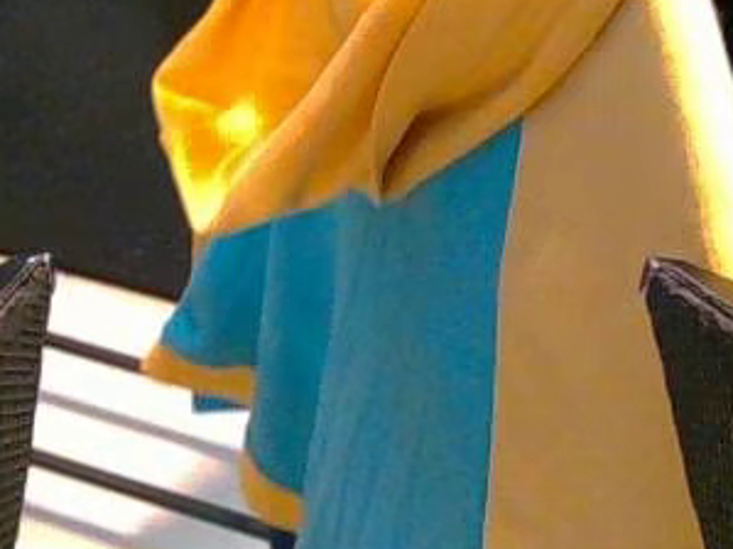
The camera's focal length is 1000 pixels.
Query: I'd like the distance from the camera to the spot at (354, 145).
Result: 20.6cm
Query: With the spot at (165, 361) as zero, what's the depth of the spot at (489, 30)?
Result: -45.3cm
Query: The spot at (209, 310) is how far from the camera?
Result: 55.0cm
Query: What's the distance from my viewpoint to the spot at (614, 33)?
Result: 14.0cm
